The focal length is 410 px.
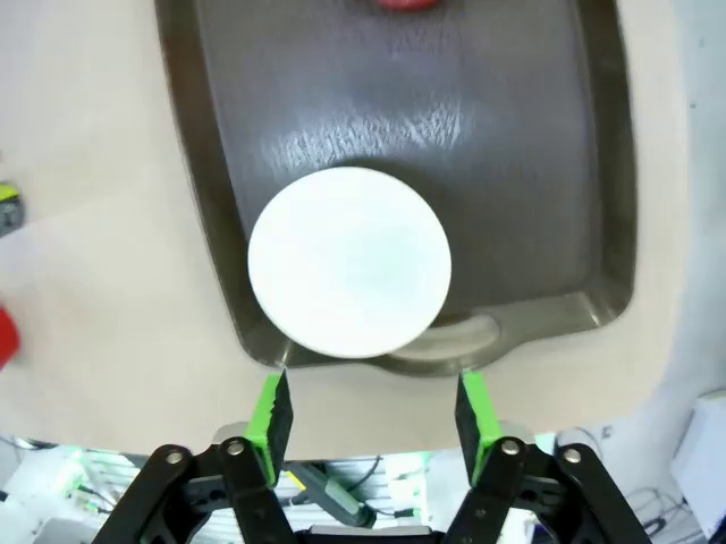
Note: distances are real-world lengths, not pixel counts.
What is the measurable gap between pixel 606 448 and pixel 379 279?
1.803 metres

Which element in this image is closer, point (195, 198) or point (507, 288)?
point (195, 198)

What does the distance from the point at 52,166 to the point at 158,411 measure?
0.833 ft

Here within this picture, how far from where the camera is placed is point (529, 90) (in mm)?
227

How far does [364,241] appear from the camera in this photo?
21.8cm

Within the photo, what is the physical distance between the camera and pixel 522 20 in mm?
209

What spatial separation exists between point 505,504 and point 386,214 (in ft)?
0.520

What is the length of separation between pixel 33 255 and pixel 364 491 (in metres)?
0.547

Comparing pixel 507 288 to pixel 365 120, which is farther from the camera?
pixel 507 288

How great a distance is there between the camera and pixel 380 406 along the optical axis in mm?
335

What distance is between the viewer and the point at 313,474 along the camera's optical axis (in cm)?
52.2

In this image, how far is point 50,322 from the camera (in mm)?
332

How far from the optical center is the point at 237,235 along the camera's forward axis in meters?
0.274

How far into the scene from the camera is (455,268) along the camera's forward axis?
0.279 metres

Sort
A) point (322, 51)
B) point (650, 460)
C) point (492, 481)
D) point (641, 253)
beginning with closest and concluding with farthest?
point (492, 481)
point (322, 51)
point (641, 253)
point (650, 460)

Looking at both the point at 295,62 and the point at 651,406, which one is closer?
the point at 295,62

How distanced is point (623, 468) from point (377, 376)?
6.269 ft

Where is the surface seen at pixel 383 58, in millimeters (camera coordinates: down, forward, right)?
(-138, 226, 12)

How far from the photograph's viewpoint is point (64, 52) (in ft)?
0.755

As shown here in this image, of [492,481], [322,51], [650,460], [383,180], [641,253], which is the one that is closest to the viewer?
[492,481]

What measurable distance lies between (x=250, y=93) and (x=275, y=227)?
9.8cm

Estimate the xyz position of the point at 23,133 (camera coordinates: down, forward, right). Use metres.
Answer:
(-0.134, 0.257, -0.305)

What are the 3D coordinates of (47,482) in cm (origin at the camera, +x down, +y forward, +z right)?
(38.1, 54.5, -60.4)
